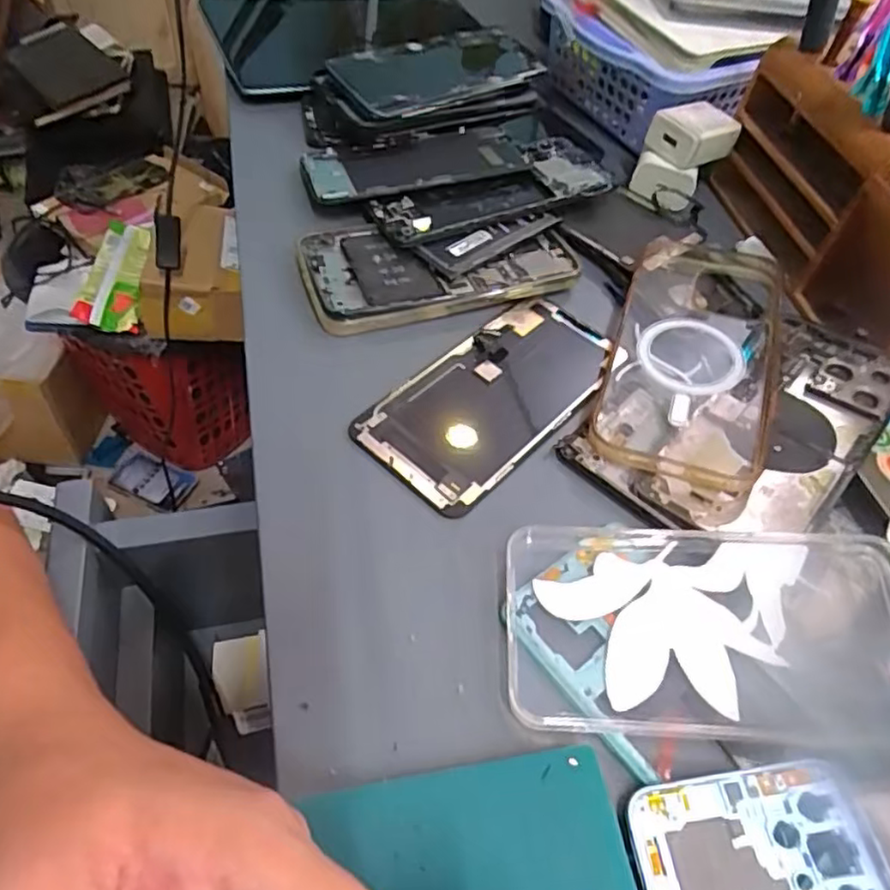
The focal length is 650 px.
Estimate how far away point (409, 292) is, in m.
0.38
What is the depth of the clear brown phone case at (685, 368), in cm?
35.4
